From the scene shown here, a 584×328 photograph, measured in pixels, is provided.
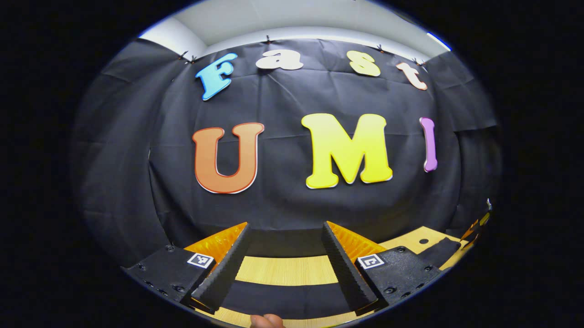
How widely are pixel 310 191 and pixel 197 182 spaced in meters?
0.36

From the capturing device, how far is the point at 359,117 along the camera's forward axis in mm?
382

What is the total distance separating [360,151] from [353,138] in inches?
1.75

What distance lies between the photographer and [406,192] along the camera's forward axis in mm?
407

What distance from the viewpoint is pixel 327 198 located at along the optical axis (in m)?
0.39

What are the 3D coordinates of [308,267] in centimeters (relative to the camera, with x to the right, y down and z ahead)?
(6.2, 43.4, 42.0)

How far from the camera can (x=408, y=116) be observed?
0.40 m

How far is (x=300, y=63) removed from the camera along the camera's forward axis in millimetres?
379

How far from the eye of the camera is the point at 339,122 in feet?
1.25

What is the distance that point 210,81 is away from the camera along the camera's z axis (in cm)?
41.1

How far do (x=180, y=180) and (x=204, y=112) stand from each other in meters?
0.28

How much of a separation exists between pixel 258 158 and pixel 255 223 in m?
0.22

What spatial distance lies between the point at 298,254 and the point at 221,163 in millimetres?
438

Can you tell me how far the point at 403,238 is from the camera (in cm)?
40.6

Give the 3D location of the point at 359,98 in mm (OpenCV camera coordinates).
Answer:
(212, -236, 376)

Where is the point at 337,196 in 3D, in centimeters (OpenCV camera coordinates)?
(12.9, 9.9, 38.9)

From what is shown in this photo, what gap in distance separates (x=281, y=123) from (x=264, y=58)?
314 mm

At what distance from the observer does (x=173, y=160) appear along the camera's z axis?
1.297ft
